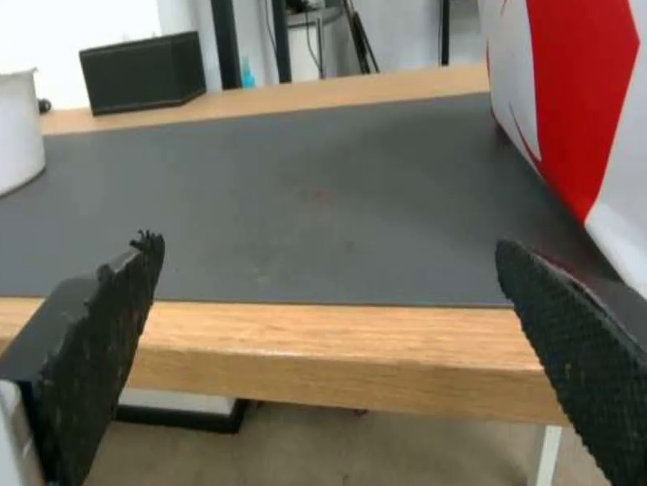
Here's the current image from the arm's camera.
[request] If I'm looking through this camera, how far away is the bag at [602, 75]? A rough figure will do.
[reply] 18 centimetres.
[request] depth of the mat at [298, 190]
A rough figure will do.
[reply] 36 centimetres.
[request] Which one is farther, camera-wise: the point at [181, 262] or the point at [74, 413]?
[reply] The point at [181, 262].
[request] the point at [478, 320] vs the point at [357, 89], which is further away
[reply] The point at [357, 89].
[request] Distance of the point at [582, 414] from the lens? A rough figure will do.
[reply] 9 centimetres.
